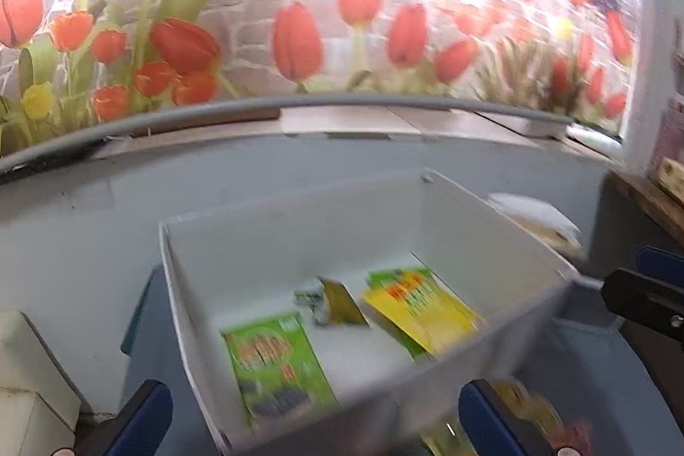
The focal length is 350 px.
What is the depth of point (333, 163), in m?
0.461
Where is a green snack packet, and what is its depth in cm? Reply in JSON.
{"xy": [278, 371], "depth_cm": 28.1}
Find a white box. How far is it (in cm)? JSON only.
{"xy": [234, 263], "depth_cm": 32.1}
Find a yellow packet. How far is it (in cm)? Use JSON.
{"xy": [426, 312], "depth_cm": 31.7}
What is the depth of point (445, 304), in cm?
32.6
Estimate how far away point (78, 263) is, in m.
0.484
